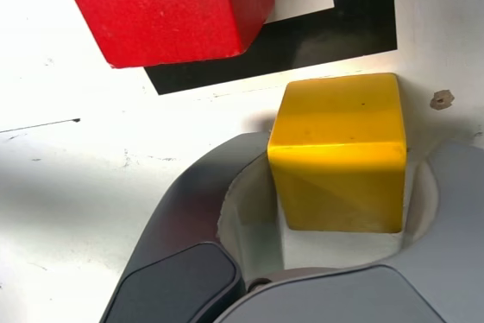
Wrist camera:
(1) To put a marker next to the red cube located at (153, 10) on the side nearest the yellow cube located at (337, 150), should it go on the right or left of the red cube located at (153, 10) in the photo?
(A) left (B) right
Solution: B
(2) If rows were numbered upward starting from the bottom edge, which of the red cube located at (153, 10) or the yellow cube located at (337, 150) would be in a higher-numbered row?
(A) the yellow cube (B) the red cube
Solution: B
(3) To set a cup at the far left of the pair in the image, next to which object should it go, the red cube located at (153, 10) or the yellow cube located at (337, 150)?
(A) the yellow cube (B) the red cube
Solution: B
